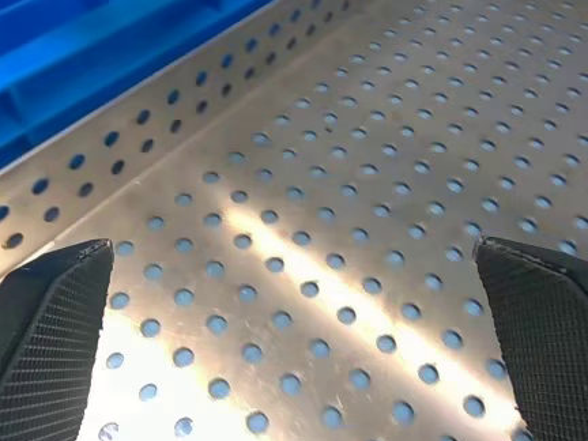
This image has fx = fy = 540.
> How far is the surface at (370, 251) from where the picture was taken?
about 8.3 inches
> Calculate the distance from the surface at (381, 113) to the surface at (475, 17).
about 4.2 inches
> If I drew a straight line from the surface at (200, 335) to the surface at (143, 293), how long would it be?
about 1.0 inches
> Depth-wise, which is further back, the surface at (72, 335) or the surface at (143, 293)?
the surface at (143, 293)
